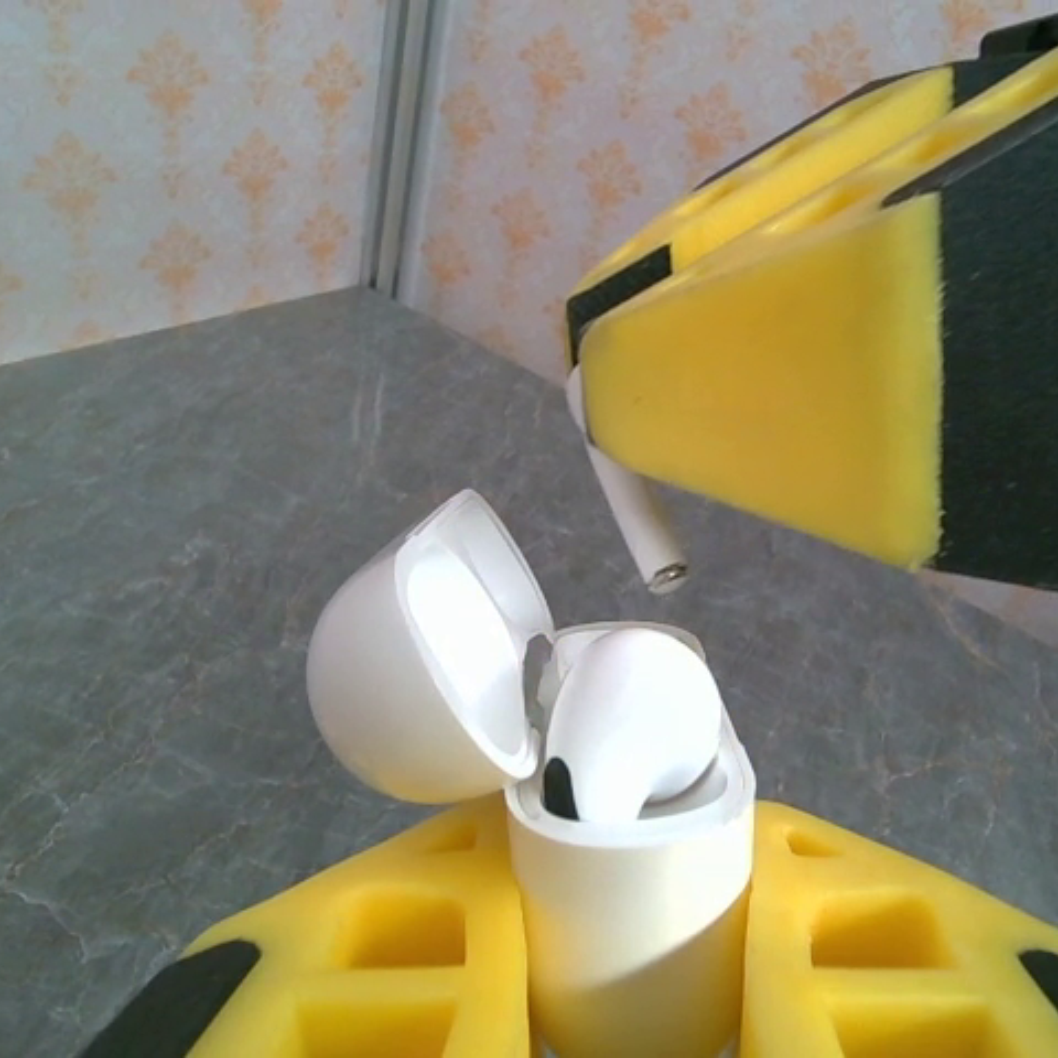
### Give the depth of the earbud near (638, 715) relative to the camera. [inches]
Approx. 2.8 inches.

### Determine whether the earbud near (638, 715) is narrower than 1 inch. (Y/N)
Y.

